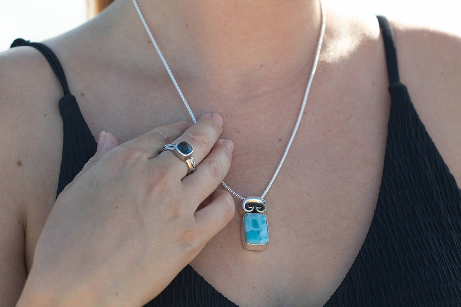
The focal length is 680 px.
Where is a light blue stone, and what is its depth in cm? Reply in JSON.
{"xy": [256, 228], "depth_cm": 42.0}
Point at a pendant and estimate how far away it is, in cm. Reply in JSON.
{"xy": [254, 223], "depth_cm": 42.2}
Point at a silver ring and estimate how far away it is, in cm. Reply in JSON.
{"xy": [182, 154], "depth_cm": 39.3}
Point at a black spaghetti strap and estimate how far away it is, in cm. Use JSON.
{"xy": [389, 49], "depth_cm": 50.3}
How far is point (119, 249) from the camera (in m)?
0.368
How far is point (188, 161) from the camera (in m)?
0.396
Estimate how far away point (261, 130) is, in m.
0.476
